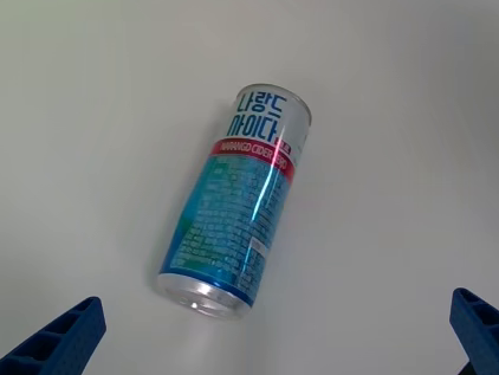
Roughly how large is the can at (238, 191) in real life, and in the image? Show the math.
Actual span: about 13.8 cm
Edge pixels: (199, 310), (274, 85)
Apparent span = sqrt((274 - 199)^2 + (310 - 85)^2) = 237 px
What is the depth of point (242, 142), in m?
0.265
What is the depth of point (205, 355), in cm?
24.9
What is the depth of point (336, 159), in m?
0.324
